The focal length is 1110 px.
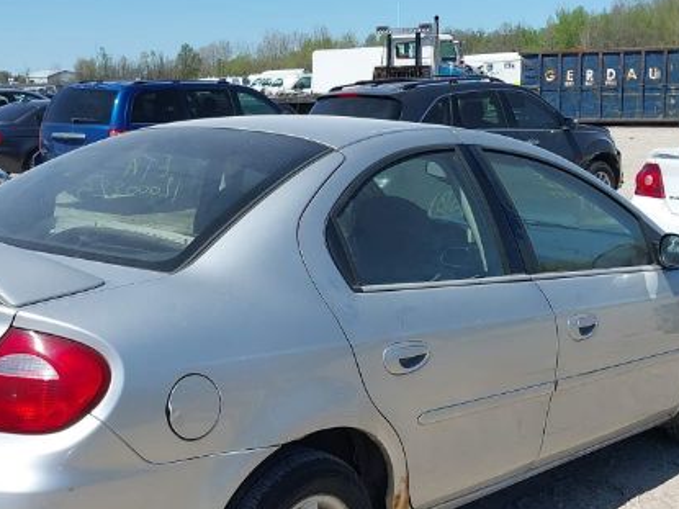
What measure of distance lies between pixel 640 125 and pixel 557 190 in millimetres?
32026

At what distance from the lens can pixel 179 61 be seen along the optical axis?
235 feet

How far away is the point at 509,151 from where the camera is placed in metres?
4.33

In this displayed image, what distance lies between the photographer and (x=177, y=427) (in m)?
2.73

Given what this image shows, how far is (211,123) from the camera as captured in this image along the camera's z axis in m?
4.08

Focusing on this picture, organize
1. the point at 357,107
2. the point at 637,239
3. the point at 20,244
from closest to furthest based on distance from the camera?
the point at 20,244, the point at 637,239, the point at 357,107

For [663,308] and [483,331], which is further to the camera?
[663,308]

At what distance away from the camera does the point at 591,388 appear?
424cm

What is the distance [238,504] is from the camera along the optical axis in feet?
9.55

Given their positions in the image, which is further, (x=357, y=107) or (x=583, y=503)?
(x=357, y=107)

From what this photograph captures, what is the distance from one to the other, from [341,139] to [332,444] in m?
1.04

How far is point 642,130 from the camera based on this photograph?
33.7 metres

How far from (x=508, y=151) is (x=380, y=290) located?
3.80 feet

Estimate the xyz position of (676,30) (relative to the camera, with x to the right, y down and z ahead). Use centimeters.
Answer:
(2310, -1530, 7751)

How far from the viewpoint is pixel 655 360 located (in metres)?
4.63

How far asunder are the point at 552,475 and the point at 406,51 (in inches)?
1227

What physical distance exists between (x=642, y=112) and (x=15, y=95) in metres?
18.8

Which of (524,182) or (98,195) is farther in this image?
(524,182)

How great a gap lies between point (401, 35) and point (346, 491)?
32420 millimetres

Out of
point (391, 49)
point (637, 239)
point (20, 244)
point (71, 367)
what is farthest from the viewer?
point (391, 49)

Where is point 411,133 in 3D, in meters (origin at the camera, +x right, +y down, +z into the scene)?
(0.25, -0.42, 3.94)

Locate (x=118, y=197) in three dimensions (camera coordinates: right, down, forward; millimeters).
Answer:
(-720, -185, 3607)

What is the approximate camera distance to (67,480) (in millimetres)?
2558
